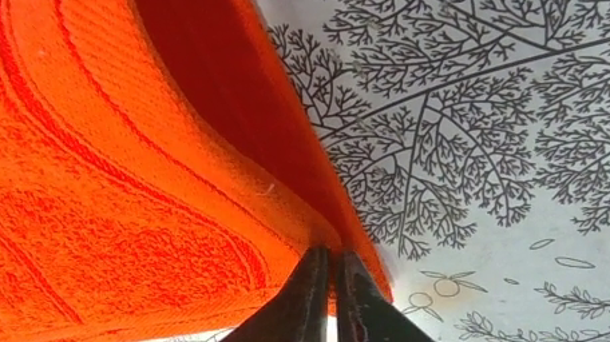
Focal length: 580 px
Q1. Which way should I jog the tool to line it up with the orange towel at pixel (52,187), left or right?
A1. My answer: left.

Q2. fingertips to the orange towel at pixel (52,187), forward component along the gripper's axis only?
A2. 1.5 cm ahead.

